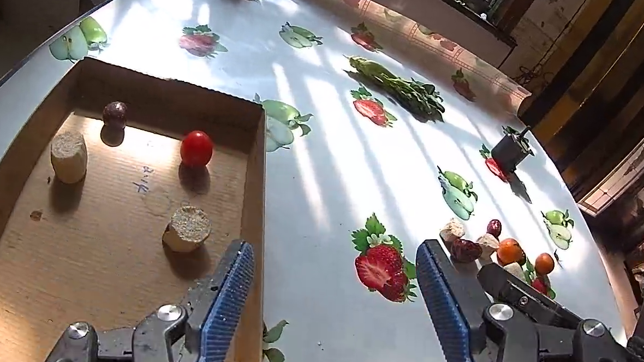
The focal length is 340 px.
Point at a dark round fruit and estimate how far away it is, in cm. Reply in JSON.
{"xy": [117, 111], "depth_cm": 24.9}
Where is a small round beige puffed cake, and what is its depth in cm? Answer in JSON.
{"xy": [186, 229], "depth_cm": 21.2}
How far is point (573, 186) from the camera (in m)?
2.142
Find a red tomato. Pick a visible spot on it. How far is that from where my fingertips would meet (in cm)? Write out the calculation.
Where the fingertips would meet: pixel (334, 244), depth ≈ 13.1 cm
Red tomato: pixel (195, 150), depth ≈ 26.1 cm
Forward = object depth - fingertip depth = 26.1 - 13.1 = 13.0 cm
Right of the fingertips ≈ -11.5 cm
Down from the fingertips ≈ -4.0 cm
Straight-line distance = √(forward² + right² + down²) = √(13.0² + (-11.5)² + (-4.0)²) = 17.8 cm
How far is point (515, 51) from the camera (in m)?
1.385
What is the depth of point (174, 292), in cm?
19.7
